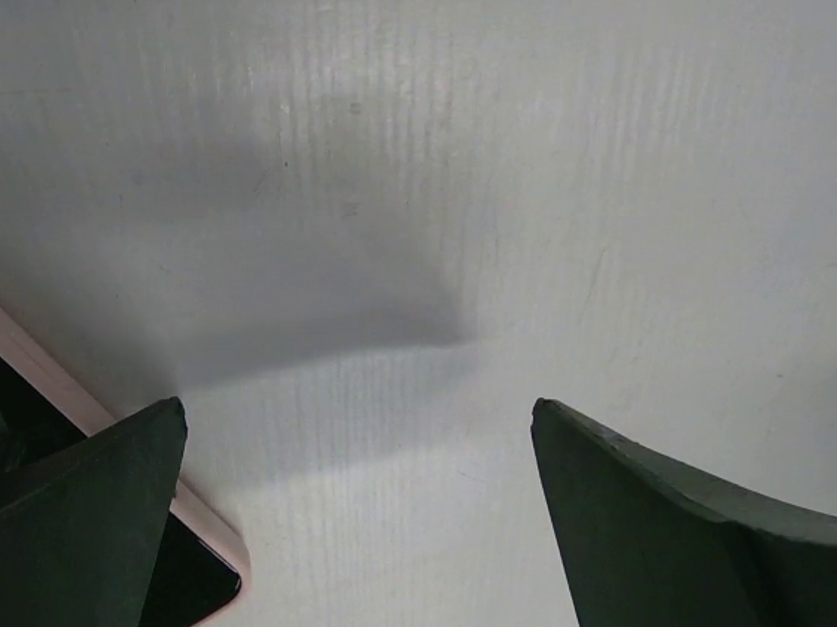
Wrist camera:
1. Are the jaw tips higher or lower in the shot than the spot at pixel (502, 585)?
In the shot, the jaw tips appear higher than the spot at pixel (502, 585).
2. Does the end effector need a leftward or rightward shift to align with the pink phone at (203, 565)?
Left, no doubt.
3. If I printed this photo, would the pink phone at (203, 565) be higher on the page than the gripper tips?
No.
